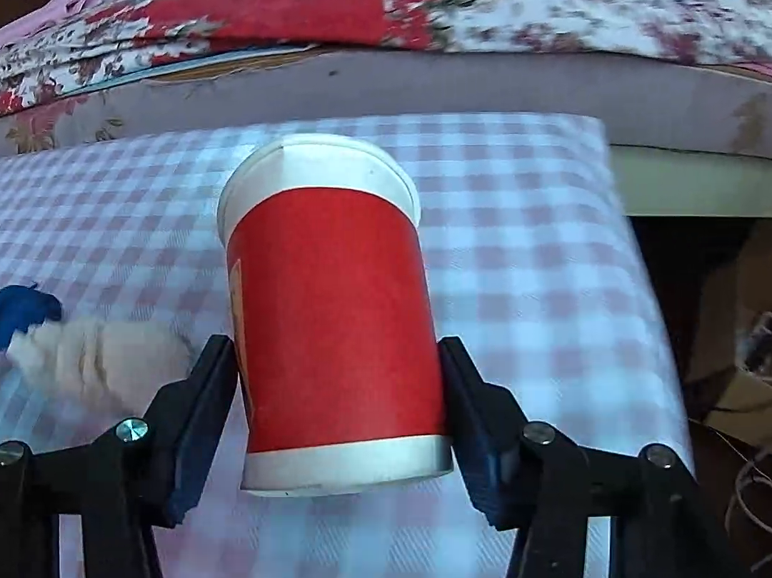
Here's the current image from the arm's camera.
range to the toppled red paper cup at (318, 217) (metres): 0.10
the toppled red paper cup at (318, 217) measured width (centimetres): 5
